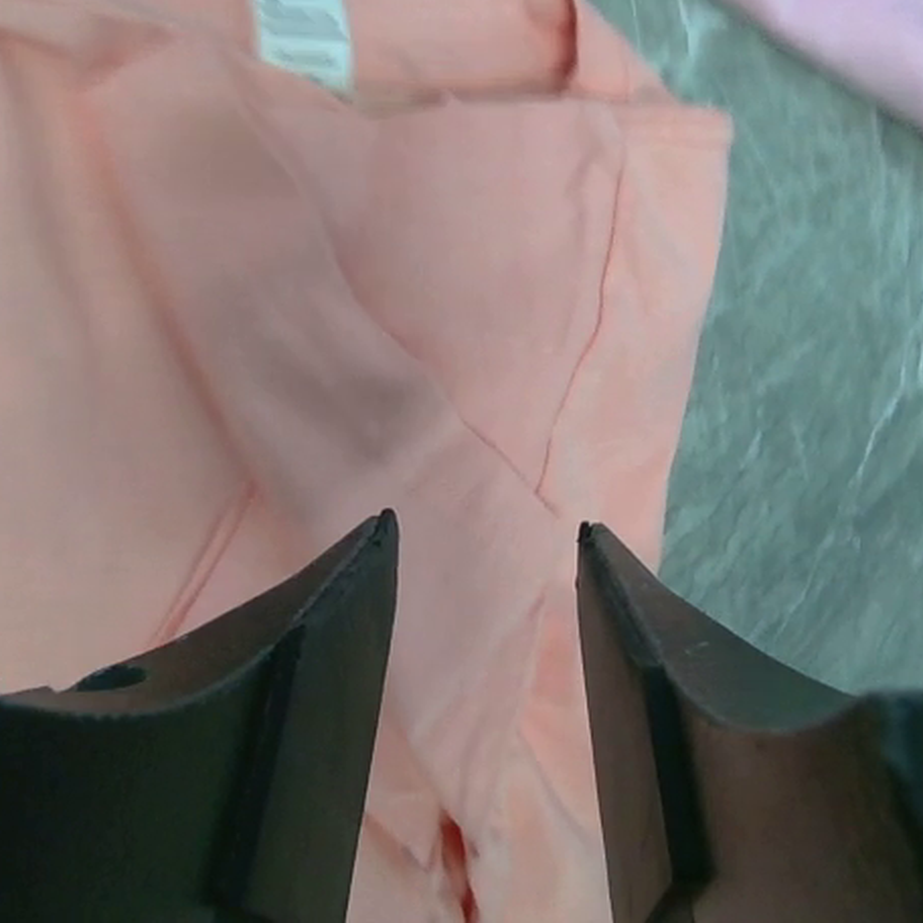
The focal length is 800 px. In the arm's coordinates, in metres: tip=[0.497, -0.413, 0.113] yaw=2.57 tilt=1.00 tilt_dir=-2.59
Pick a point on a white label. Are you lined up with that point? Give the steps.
White label: pixel (302, 23)
Where the gripper would land if lowered vertically: (332, 501)
Gap right in the picture ≈ -0.010 m
Gap up in the picture ≈ 0.128 m
Picture right, in the arm's axes = (cos(yaw), sin(yaw)) = (cos(2.57), sin(2.57)) = (-0.841, 0.541)
Picture up, in the arm's axes = (-sin(yaw), cos(yaw)) = (-0.541, -0.841)
Move = gap right × picture right + gap up × picture up = -0.010 × (-0.841, 0.541) + 0.128 × (-0.541, -0.841) = (-0.061, -0.113) m
Target = tip + move = (0.497, -0.413) + (-0.061, -0.113) = (0.436, -0.526) m
Distance to move = √((-0.061)² + (-0.113)²) = 0.128 m
Lined up (within 0.02 m)? 0.128 ≥ 0.02, so no
